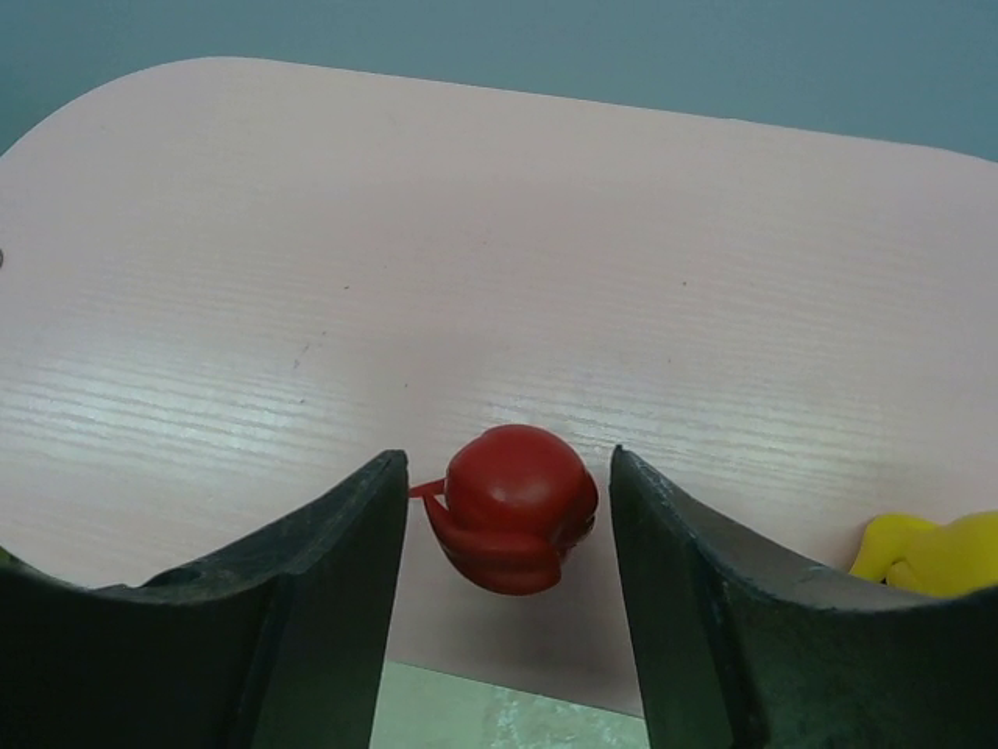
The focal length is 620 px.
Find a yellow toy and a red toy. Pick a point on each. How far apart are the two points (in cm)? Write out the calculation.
Yellow toy: at (909, 553), depth ≈ 13.8 cm
Red toy: at (518, 490), depth ≈ 12.9 cm
Offset in the image plane ≈ 9.0 cm
Depth offset = 13.8 - 12.9 = 0.9 cm
Total distance = √(offset in the image plane² + depth offset²) = √(9.0² + 0.9²) = 9.0 cm
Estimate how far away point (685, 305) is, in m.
0.183
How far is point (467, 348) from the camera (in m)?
0.184
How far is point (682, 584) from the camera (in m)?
0.085
